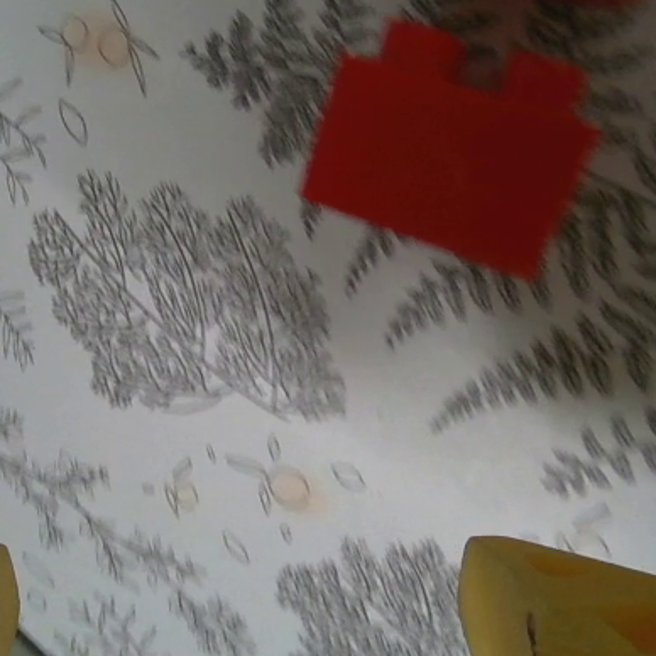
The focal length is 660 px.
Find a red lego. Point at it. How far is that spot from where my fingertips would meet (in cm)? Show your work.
Where the fingertips would meet: at (238, 570), depth ≈ 9.3 cm
Red lego: at (452, 166), depth ≈ 8.0 cm
Forward = object depth - fingertip depth = 8.0 - 9.3 = -1.3 cm
Right of the fingertips ≈ 2.6 cm
Down from the fingertips ≈ -5.4 cm
Distance = √(forward² + right² + down²) = √((-1.3)² + 2.6² + (-5.4)²) = 6.1 cm
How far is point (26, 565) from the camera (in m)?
0.18
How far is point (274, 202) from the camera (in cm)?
12.3
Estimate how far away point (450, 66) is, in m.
0.08
